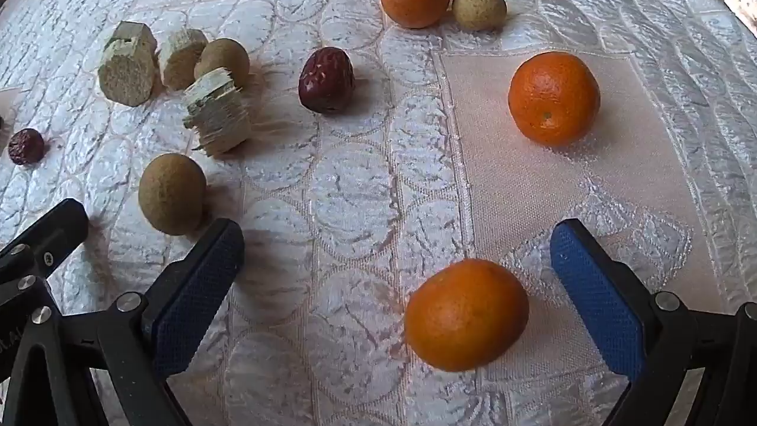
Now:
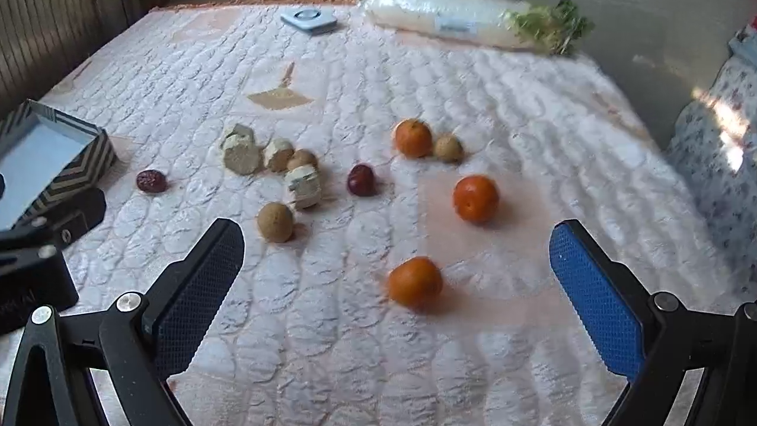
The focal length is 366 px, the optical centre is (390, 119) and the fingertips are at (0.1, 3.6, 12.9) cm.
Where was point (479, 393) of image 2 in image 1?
out of view
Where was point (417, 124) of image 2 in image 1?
out of view
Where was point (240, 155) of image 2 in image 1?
[123, 74]
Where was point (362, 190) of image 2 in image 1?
[329, 100]
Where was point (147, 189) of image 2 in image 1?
[21, 161]
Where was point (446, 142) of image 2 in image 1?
out of view
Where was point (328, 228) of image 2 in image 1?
[270, 190]
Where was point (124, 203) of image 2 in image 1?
[5, 189]
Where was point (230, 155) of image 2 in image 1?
[107, 78]
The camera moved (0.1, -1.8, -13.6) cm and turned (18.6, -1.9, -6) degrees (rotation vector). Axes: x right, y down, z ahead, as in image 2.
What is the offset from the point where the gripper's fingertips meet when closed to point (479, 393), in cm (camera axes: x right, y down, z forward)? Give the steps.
In image 1: out of view, so can't triangulate
Depth ≈ 15.2 cm
Right of the camera ≈ 4.8 cm
Down from the camera ≈ 14.7 cm
Offset = (right, down, depth) − fingertips = (4.8, 14.7, 15.2) − (0.1, 3.6, 12.9) = (4.7, 11.1, 2.3) cm
If I closed now, would that point be between the fingertips? no
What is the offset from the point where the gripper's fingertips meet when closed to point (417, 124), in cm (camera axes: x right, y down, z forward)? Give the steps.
In image 1: out of view, so can't triangulate
Depth ≈ 30.2 cm
Right of the camera = (x − centre x) × depth ÷ focal length = (417 − 390) × 30.2 ÷ 366 = 2.2 cm
Down from the camera = (y − centre y) × depth ÷ focal length = (124 − 119) × 30.2 ÷ 366 = 0.4 cm
Offset = (right, down, depth) − fingertips = (2.2, 0.4, 30.2) − (0.1, 3.6, 12.9) = (2.1, -3.2, 17.3) cm
If I closed now, would that point be between the fingertips? no
